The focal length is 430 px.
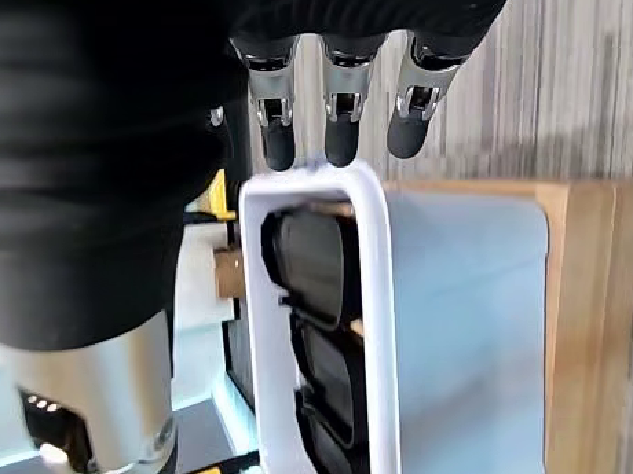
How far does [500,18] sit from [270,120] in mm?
486

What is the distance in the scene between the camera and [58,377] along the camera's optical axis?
69mm

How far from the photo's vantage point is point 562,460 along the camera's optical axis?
0.46 meters

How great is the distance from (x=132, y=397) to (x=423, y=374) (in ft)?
0.97

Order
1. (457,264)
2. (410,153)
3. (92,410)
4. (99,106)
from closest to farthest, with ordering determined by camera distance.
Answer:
(99,106), (92,410), (410,153), (457,264)

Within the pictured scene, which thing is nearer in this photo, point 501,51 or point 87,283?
point 87,283

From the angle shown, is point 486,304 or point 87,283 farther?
point 486,304

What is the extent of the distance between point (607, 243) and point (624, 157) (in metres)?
0.09

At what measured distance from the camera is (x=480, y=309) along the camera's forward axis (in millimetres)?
372

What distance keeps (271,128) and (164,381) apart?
114mm

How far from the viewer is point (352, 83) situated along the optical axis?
0.488 ft

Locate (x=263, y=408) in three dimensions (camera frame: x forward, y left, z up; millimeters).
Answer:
(526, 63, -205)

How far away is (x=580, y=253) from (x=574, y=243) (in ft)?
0.04

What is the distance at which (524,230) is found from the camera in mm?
396

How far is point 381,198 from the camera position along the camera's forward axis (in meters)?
0.26

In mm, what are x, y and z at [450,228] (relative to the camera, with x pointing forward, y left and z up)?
(345, -107, 7)

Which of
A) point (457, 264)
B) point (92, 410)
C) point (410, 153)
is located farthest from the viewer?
point (457, 264)

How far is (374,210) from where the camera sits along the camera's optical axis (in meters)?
0.26

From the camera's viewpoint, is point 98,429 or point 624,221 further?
point 624,221

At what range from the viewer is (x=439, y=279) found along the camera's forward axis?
1.116ft

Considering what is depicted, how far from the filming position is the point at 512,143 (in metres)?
0.55

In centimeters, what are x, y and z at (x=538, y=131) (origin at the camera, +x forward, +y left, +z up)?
(51.4, -26.4, 12.6)
